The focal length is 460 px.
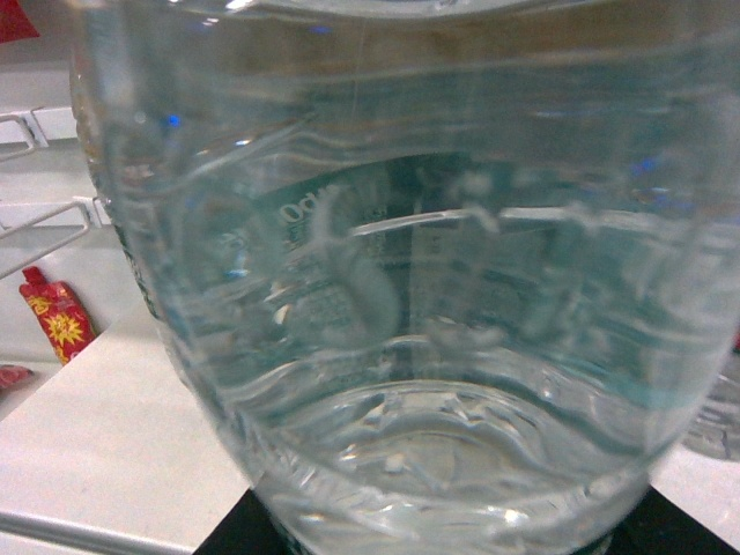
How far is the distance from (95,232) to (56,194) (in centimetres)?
5.8

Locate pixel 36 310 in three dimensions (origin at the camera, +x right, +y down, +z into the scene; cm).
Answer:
(-49.0, 3.4, 65.7)

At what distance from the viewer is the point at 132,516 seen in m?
0.23

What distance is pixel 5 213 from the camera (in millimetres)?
539

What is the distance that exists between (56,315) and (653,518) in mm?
768

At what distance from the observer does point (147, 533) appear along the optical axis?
0.722 ft

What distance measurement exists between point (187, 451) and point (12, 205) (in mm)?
461

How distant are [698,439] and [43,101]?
1.984ft

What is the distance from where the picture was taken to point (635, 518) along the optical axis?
6.9cm

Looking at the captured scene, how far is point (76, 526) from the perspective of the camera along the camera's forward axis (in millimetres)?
227

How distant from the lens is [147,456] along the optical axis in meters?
0.26

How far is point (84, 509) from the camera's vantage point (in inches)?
9.27

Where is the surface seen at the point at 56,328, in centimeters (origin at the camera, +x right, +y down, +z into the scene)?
(-46.4, 6.1, 66.1)

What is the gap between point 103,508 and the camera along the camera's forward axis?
235mm

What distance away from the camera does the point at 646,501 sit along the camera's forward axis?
0.234 feet

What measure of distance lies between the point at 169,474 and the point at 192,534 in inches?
1.63

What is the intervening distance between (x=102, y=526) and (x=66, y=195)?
0.44 metres

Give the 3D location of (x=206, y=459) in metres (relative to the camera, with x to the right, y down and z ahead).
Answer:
(-0.095, 0.096, 0.255)
